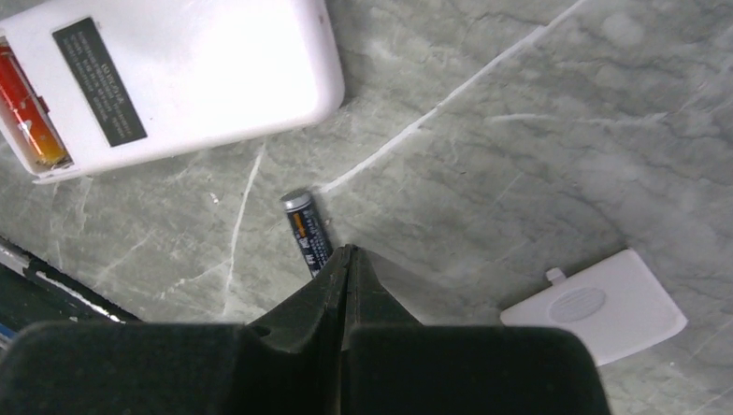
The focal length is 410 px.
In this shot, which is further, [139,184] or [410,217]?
[139,184]

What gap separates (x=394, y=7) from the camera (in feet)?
0.372

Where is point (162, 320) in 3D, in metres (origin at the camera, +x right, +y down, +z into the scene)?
(-0.100, 0.055, 0.197)

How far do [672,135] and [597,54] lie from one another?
3.1 centimetres

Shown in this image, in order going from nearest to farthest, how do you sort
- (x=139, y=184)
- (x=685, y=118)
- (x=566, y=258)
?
(x=685, y=118) → (x=566, y=258) → (x=139, y=184)

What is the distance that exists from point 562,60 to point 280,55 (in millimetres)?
76

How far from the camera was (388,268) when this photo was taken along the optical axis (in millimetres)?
152

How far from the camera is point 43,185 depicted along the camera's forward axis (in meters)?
0.177

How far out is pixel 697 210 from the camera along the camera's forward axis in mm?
118

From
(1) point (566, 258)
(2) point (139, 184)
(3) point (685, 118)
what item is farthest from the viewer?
(2) point (139, 184)

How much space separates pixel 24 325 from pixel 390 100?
246 mm

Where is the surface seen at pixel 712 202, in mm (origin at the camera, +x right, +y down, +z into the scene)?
(100, -1, 116)

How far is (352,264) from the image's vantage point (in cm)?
12.4

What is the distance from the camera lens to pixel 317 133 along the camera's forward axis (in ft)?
0.444

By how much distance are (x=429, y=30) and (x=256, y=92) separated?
5.2cm

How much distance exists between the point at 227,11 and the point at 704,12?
0.120 metres

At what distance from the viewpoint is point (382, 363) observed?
0.031 meters

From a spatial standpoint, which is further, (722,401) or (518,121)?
(722,401)

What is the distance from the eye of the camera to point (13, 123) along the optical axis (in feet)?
0.487

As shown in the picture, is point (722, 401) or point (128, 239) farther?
point (128, 239)

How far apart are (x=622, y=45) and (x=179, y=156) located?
0.485 ft

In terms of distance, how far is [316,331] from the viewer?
0.074m

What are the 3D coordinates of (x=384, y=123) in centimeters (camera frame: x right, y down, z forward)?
(0.6, -2.7, 12.9)
